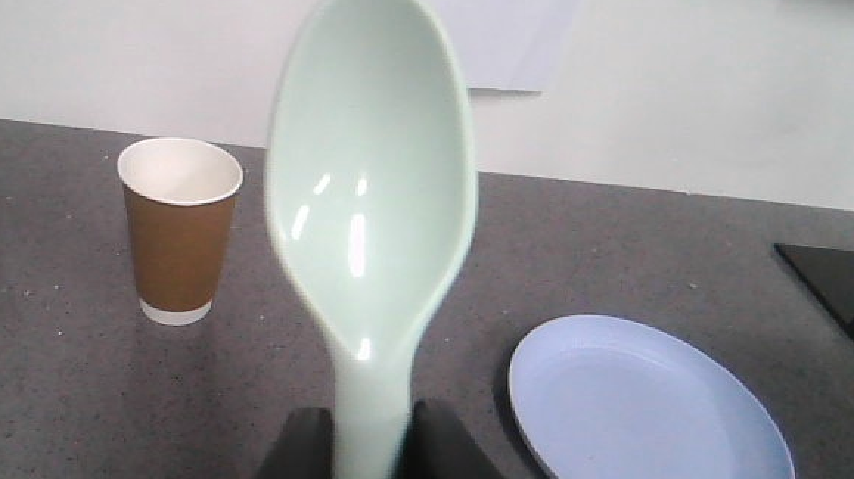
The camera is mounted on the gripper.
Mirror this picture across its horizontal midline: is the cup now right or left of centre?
left
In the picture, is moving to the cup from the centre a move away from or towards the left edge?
towards
